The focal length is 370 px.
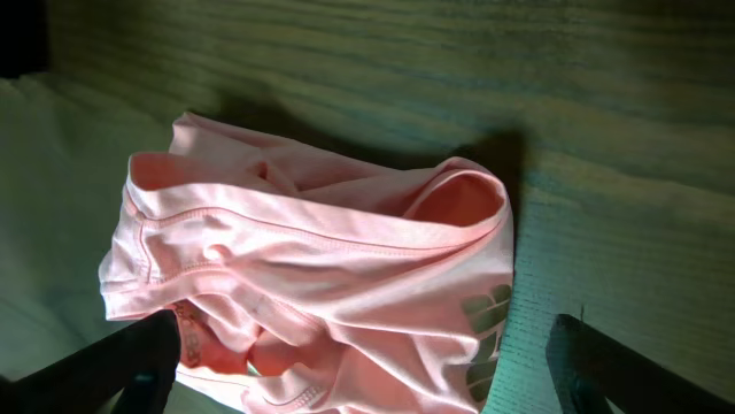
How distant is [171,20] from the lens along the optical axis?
0.251 m

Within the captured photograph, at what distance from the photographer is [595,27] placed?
6.51 inches

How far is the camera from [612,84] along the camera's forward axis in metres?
0.168

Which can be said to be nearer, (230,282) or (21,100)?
(230,282)

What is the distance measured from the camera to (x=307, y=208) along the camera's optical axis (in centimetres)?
18.8

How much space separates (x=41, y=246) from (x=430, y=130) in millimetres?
419

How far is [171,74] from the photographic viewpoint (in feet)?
0.861

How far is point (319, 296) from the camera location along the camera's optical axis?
0.187 m

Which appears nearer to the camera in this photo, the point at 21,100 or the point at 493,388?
the point at 493,388

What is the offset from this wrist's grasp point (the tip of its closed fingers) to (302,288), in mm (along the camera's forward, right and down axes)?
(96, -31, 8)

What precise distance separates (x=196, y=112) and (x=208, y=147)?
4.1 centimetres

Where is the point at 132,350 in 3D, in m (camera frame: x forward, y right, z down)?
(0.077, -0.048, 0.030)

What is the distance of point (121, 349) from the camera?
0.241 ft

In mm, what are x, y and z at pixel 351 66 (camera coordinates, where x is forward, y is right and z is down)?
(212, -7, -79)

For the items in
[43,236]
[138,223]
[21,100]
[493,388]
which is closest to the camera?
[138,223]

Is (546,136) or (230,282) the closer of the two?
(546,136)

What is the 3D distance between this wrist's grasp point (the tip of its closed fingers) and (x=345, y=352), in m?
0.110

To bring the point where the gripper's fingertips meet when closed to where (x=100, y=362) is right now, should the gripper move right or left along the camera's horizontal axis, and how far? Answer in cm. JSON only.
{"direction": "left", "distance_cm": 4.8}

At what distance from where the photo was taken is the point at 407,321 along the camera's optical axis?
18.4 cm

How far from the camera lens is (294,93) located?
0.754 feet

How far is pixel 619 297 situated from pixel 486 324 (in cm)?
7.0

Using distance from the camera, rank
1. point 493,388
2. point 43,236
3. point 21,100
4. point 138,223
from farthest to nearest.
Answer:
point 43,236 > point 21,100 > point 493,388 > point 138,223

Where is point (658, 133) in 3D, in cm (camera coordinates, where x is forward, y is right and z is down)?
(16.6, 13.3, -3.2)

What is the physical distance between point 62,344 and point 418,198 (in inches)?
18.08

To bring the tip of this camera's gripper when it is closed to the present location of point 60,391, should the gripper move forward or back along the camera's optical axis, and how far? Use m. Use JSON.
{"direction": "back", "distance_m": 0.035}

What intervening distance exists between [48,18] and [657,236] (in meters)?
0.441

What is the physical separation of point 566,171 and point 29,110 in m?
0.435
